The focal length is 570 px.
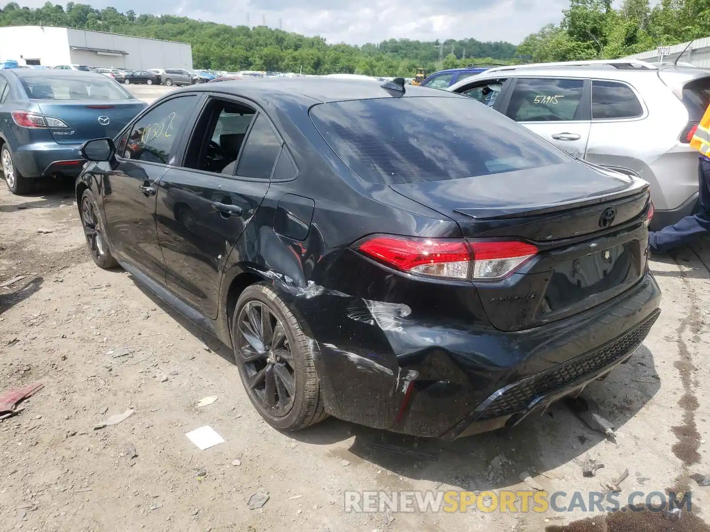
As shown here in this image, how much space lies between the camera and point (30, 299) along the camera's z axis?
468 cm

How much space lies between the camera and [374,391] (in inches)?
92.9

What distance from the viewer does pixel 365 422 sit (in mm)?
2477

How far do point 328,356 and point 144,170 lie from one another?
2.18 m

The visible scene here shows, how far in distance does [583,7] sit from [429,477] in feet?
146

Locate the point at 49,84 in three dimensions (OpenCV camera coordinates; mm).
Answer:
(-4254, -2540, 7938)

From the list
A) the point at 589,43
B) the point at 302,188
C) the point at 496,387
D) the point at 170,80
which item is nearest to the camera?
the point at 496,387

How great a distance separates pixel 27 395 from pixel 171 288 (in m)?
1.04

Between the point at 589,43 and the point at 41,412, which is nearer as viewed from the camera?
the point at 41,412

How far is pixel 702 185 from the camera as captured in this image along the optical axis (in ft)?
16.2

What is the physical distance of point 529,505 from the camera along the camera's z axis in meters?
2.48

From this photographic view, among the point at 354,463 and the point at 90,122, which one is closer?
the point at 354,463

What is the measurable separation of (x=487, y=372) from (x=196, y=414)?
68.6 inches

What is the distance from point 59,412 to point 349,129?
7.28ft

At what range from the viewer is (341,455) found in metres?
2.81

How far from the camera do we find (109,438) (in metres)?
2.94

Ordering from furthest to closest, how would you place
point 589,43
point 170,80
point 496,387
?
point 170,80 → point 589,43 → point 496,387

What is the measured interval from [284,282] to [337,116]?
2.95ft

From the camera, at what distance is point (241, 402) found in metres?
3.27

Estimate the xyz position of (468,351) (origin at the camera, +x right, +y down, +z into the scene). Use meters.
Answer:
(0.43, 0.33, 2.18)

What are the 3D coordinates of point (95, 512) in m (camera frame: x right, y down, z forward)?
(-1.12, 1.06, 2.44)

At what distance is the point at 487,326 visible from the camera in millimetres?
2201

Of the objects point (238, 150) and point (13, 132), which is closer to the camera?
point (238, 150)
